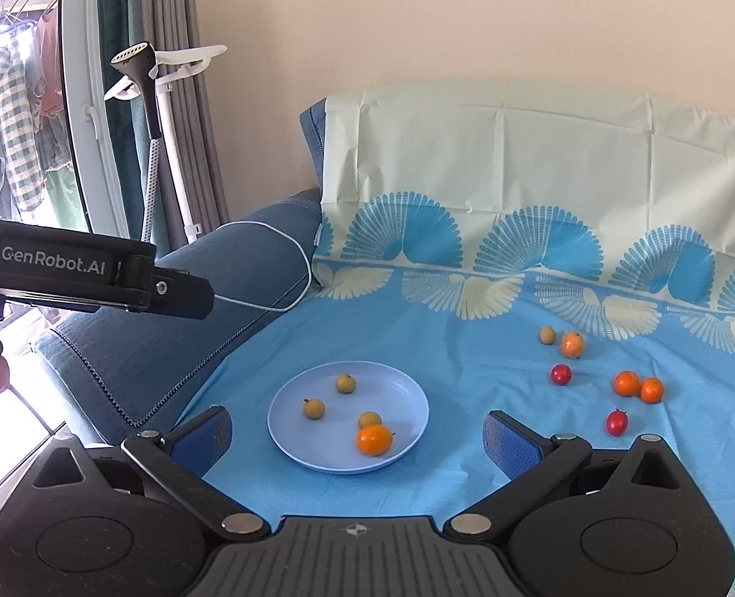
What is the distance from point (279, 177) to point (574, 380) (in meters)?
0.96

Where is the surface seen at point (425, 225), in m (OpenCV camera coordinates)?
(0.120, -0.152, 0.790)

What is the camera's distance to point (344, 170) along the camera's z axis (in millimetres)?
805

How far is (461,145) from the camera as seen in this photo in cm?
72.1

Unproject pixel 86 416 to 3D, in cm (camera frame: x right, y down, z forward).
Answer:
(-33.0, 13.3, 35.2)

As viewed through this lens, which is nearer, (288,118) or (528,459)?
(528,459)

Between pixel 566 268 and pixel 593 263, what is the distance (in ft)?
0.18

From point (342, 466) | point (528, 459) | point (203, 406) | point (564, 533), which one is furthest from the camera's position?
point (203, 406)

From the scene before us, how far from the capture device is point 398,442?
41.7cm

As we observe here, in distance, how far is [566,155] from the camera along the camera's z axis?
651 mm

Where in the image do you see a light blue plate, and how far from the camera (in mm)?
(409,393), 486 mm

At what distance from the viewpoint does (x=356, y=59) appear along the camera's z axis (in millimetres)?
852

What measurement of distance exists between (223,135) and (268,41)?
34.3 centimetres

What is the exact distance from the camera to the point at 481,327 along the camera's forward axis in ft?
2.07

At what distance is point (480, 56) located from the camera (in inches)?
28.89

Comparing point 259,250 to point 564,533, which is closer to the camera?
point 564,533

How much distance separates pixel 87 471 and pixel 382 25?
3.341ft

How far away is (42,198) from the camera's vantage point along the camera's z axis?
1088mm
